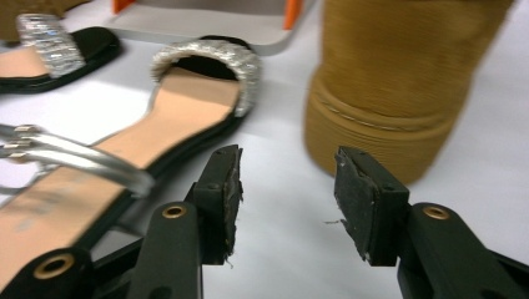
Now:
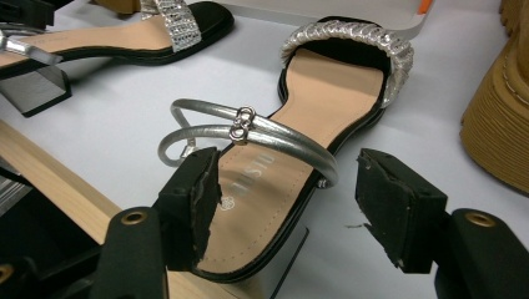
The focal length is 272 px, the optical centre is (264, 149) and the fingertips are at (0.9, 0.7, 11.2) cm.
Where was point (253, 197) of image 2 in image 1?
[57, 214]
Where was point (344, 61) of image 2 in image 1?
[213, 76]
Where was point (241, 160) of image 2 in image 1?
[61, 180]
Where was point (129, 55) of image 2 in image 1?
[5, 84]
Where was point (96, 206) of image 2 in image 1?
out of view
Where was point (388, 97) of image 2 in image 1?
[241, 107]
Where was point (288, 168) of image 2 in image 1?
[101, 183]
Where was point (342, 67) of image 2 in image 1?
[209, 82]
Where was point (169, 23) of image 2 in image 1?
[42, 49]
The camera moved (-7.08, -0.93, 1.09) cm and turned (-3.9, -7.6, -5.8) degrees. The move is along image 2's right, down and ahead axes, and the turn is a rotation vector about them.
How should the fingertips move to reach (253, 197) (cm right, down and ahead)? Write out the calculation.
Match in image 1: (57, 214)
Lens distortion: small
Corrected for the turn = (57, 214) rotated by (3.9, 7.6, 5.8) degrees = (107, 173)
Parallax in x = 107 - 253 = -146 px
Pixels from centre = 107 - 264 = -157 px
Depth = (focal length × move right - pixels from centre × move ahead) / parallax = (272 × (-7.08) - (-157) × 1.09) / (-146) = (-1925.76 - (-171.13)) / (-146) = -1754.63 / (-146) = 12.0 cm
Right of the camera = (x - centre x) × depth / focal length = (253 - 264) × 12.0 / 272 = -0.5 cm
Down from the camera = (y - centre y) × depth / focal length = (197 - 149) × 12.0 / 272 = 2.1 cm
From the fingertips = (right, down, depth) - fingertips = (-0.5, 2.1, 12.0) - (0.9, 0.7, 11.2) = (-1.4, 1.4, 0.8) cm
Between the fingers? maybe
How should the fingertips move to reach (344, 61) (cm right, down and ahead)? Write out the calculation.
Match in image 1: (213, 76)
Lens distortion: small
Corrected for the turn = (213, 76) rotated by (3.9, 7.6, 5.8) degrees = (258, 54)
Parallax in x = 258 - 344 = -86 px
Pixels from centre = 258 - 264 = -6 px
Depth = (focal length × move right - pixels from centre × move ahead) / parallax = (272 × (-7.08) - (-6) × 1.09) / (-86) = (-1925.76 - (-6.54)) / (-86) = -1919.22 / (-86) = 22.3 cm
Right of the camera = (x - centre x) × depth / focal length = (344 - 264) × 22.3 / 272 = 6.6 cm
Down from the camera = (y - centre y) × depth / focal length = (61 - 149) × 22.3 / 272 = -7.2 cm
From the fingertips = (right, down, depth) - fingertips = (6.6, -7.2, 22.3) - (0.9, 0.7, 11.2) = (5.7, -7.9, 11.1) cm
Between the fingers? no
